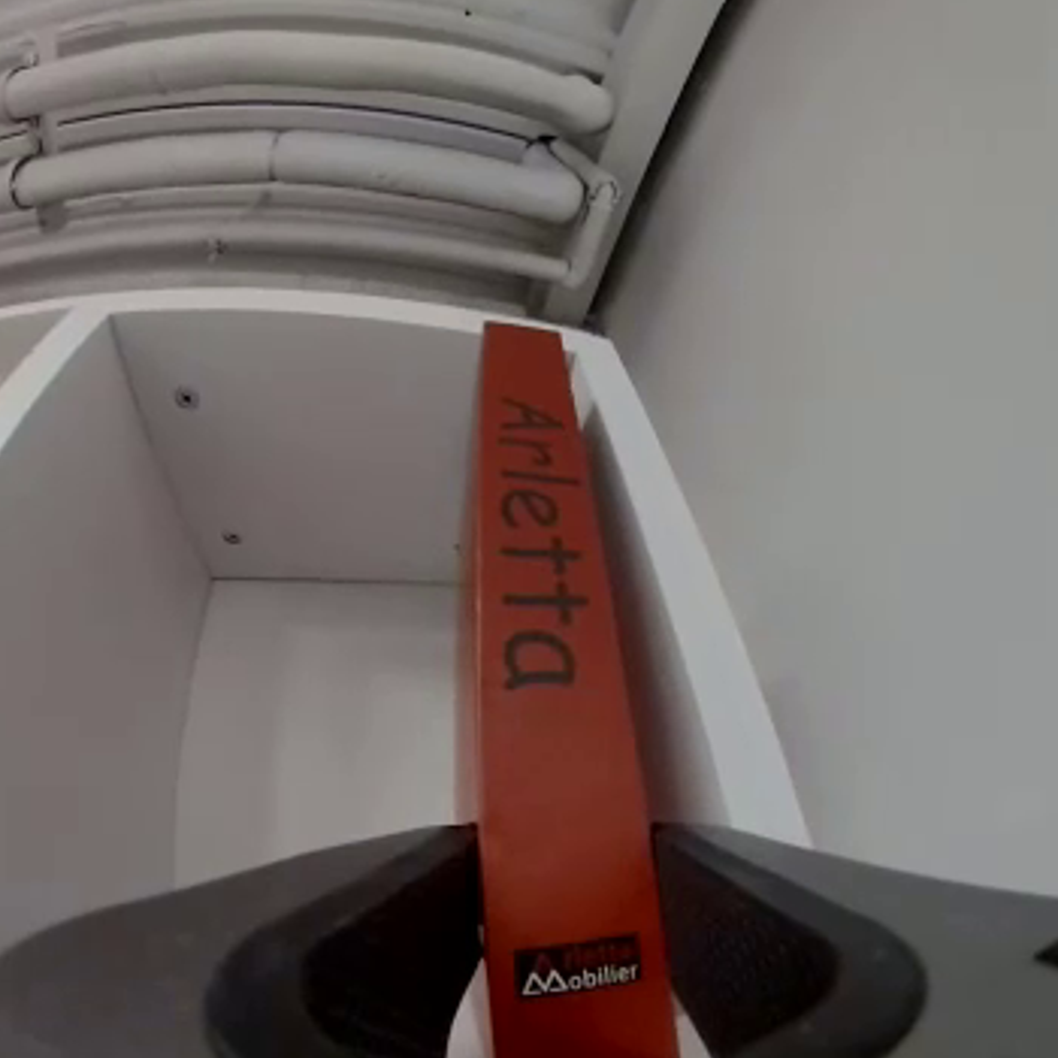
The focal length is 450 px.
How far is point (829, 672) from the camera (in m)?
0.462
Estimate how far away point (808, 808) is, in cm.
46.4
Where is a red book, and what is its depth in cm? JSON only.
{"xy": [551, 772], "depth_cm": 10.1}
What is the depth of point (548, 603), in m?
0.119
